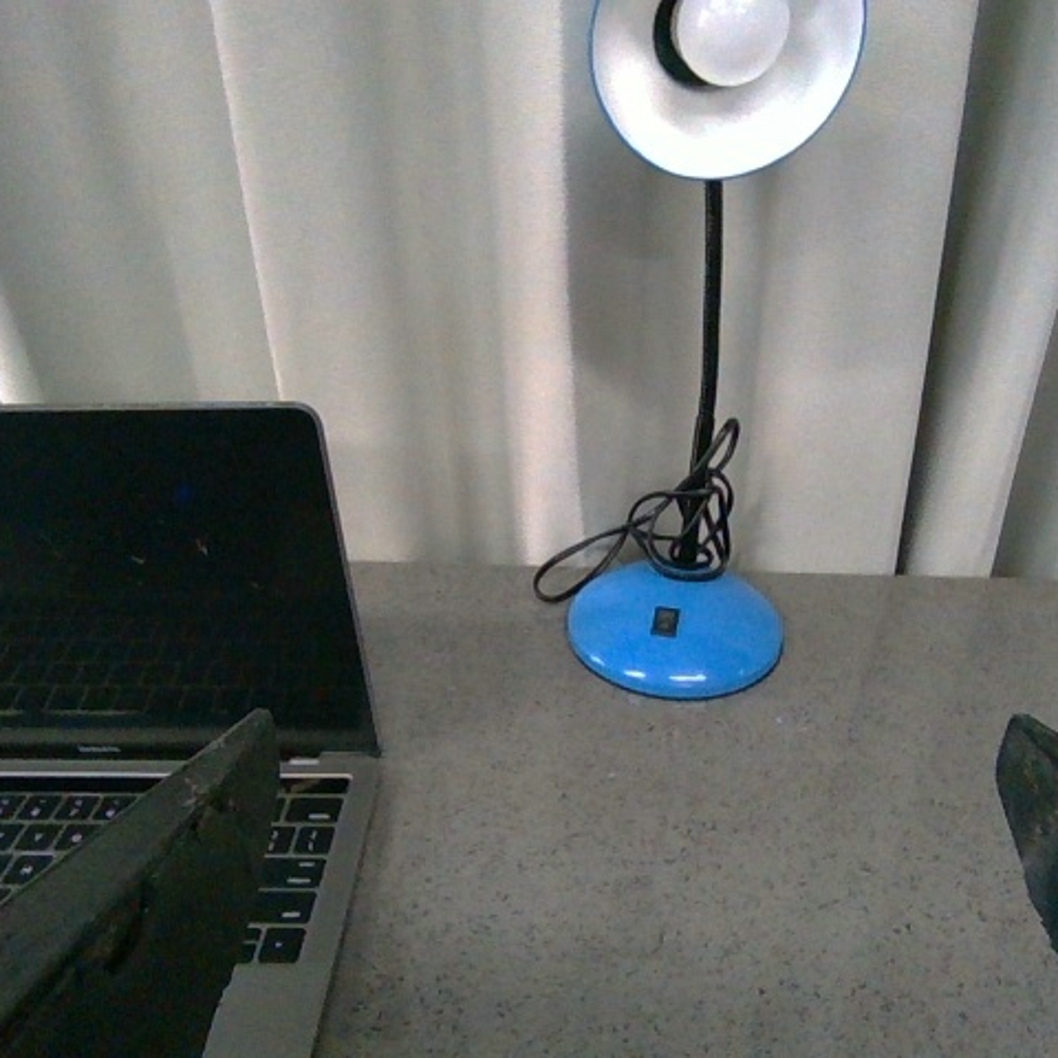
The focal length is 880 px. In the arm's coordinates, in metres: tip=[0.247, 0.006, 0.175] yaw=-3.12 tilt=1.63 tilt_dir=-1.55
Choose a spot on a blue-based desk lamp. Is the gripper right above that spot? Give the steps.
Blue-based desk lamp: at (679, 629)
Where the gripper would land: below the image
Error right in the image ≈ 0.065 m
Error up in the image ≈ 0.375 m
Image right, in the arm's axes = (cos(yaw), sin(yaw)) = (cos(-3.12), sin(-3.12)) = (-1.000, -0.022)
Image up, in the arm's axes = (-sin(yaw), cos(yaw)) = (0.022, -1.000)
Move = error right × image right + error up × image up = 0.065 × (-1.000, -0.022) + 0.375 × (0.022, -1.000) = (-0.057, -0.376) m
New position = tip + move = (0.247, 0.006) + (-0.057, -0.376) = (0.190, -0.370) m
Distance to move = √((-0.057)² + (-0.376)²) = 0.380 m
Lined up (within 0.02 m)? 0.380 ≥ 0.02, so no
